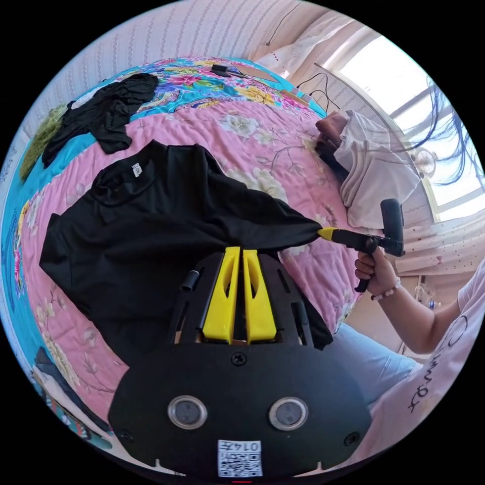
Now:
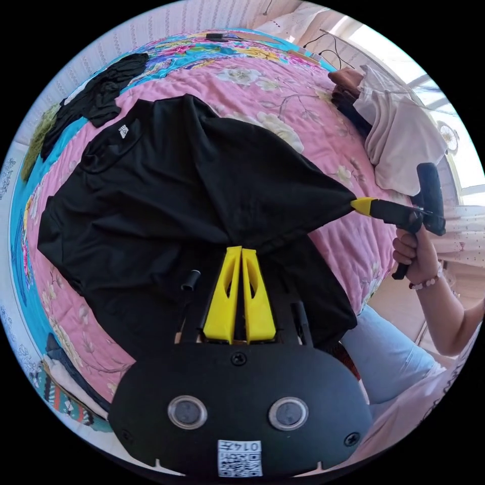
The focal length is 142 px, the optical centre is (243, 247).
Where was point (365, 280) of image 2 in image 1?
[338, 305]
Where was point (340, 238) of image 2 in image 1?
[314, 273]
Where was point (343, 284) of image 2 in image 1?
[319, 309]
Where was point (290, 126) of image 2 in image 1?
[279, 181]
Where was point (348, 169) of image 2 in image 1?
[324, 216]
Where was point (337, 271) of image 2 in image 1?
[313, 299]
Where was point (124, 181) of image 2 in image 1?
[139, 221]
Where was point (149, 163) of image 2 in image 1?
[162, 208]
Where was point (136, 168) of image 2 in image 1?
[151, 211]
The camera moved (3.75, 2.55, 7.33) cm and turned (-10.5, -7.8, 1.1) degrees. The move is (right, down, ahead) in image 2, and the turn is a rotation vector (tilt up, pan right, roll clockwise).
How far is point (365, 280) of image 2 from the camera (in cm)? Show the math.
In image 1: (338, 305)
Lens distortion: too large to triangulate
Depth ≈ 28.7 cm
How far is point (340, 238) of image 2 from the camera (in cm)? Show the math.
In image 1: (314, 273)
Lens distortion: too large to triangulate
Depth ≈ 27.1 cm
